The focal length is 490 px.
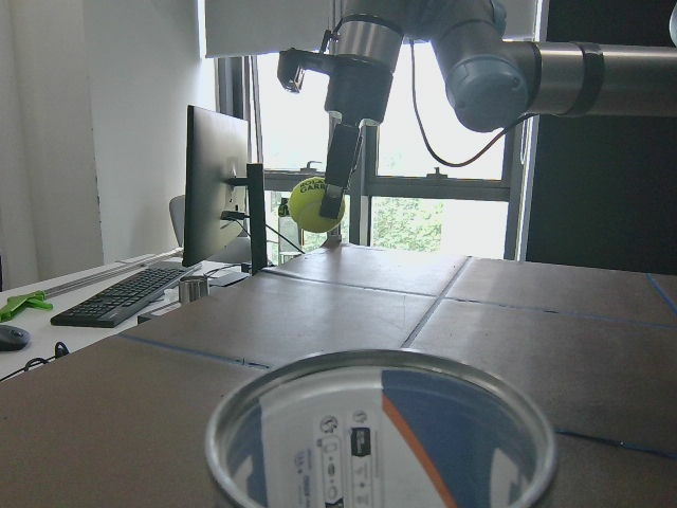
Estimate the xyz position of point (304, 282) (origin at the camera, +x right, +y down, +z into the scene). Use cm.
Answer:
(-7.3, 5.3, 102.6)

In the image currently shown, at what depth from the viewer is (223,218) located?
3.876 ft

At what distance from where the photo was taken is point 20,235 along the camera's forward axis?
227.3cm

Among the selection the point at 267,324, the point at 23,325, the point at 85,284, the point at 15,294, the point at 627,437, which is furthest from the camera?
the point at 85,284

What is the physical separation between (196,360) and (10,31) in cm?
225.0

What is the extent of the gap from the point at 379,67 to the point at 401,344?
0.383m

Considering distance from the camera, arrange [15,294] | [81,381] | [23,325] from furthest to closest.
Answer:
[15,294], [23,325], [81,381]

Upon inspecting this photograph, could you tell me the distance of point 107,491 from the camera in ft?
1.297

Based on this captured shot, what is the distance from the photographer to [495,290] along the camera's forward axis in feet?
3.240

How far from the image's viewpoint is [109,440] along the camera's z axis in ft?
1.526

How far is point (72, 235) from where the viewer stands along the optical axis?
2.237 meters

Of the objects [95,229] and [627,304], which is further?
[95,229]

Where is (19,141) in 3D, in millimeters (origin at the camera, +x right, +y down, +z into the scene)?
(-1447, -524, 2220)

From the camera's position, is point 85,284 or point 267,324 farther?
point 85,284

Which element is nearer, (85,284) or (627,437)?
(627,437)

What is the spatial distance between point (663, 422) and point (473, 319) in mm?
334

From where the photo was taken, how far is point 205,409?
1.718ft

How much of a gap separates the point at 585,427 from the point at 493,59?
37.6 centimetres

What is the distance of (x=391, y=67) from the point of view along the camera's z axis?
1.651 feet

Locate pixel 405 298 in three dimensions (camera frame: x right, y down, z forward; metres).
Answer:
(0.125, 0.079, 0.921)

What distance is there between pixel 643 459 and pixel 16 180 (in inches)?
100.47

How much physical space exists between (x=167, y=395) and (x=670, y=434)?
52.6cm

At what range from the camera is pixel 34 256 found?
7.607 ft
